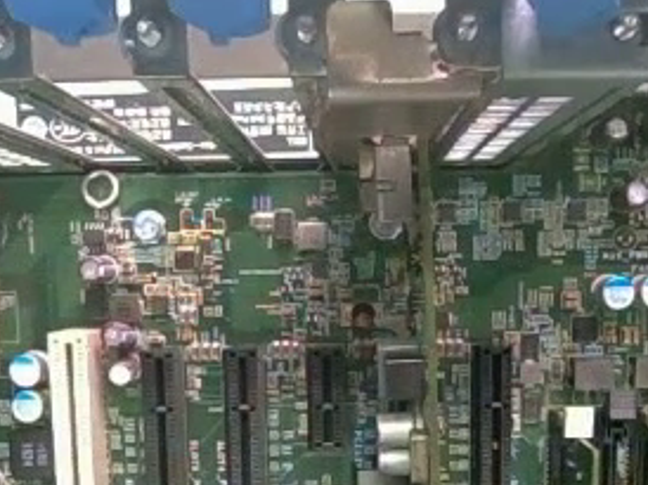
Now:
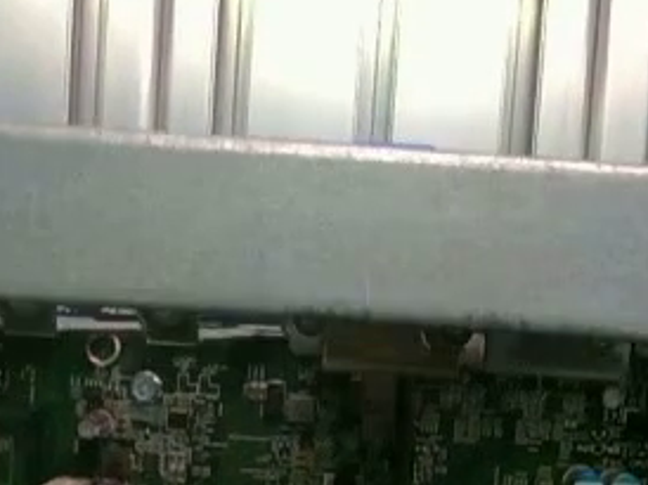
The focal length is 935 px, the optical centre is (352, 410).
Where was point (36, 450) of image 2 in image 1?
[42, 305]
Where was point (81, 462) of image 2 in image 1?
[89, 311]
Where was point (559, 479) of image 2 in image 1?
[586, 289]
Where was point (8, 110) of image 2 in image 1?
out of view
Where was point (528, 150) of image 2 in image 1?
out of view
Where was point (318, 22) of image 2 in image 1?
out of view
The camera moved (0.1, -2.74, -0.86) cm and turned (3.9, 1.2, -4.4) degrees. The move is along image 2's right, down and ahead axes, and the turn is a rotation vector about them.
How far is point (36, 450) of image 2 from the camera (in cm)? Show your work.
In image 1: (42, 305)
Lens distortion: small
With the camera's turn undone = (42, 305) rotated by (-3.9, -1.2, 4.4) degrees = (29, 344)
Shift in y = 344 - 450 = -106 px
Pixels from centre = 344 - 410 = -66 px
Depth = (focal length × move down - pixels from centre × move ahead) / shift = (935 × (-2.74) - (-66) × (-0.86)) / (-106) = (-2561.9 - 56.76) / (-106) = -2618.66 / (-106) = 24.7 cm
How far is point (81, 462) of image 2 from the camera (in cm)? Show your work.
In image 1: (89, 311)
Lens distortion: small
With the camera's turn undone = (89, 311) rotated by (-3.9, -1.2, 4.4) degrees = (75, 354)
Shift in y = 354 - 462 = -108 px
Pixels from centre = 354 - 410 = -56 px
Depth = (focal length × move down - pixels from centre × move ahead) / shift = (935 × (-2.74) - (-56) × (-0.86)) / (-108) = (-2561.9 - 48.16) / (-108) = -2610.06 / (-108) = 24.2 cm
